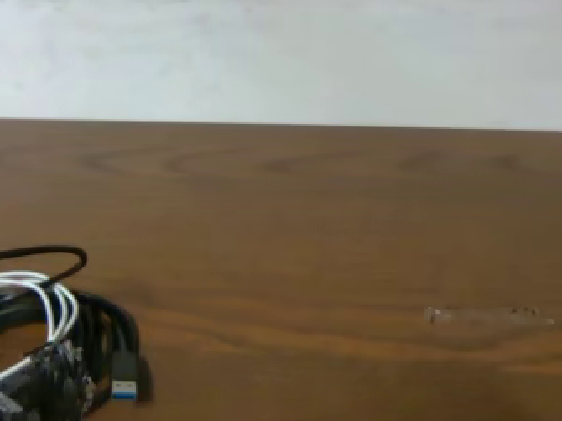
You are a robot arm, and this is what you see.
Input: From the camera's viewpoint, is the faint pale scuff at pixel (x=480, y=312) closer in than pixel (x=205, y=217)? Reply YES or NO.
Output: YES
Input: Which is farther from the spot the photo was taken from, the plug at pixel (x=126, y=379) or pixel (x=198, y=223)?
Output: pixel (x=198, y=223)
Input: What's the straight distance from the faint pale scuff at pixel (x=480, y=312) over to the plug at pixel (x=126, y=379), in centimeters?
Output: approximately 21.8 centimeters
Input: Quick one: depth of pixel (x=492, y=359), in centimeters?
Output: approximately 30.8 centimeters
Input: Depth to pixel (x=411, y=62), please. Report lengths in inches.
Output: approximately 21.8 inches
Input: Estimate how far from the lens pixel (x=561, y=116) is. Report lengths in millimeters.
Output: approximately 543 millimeters
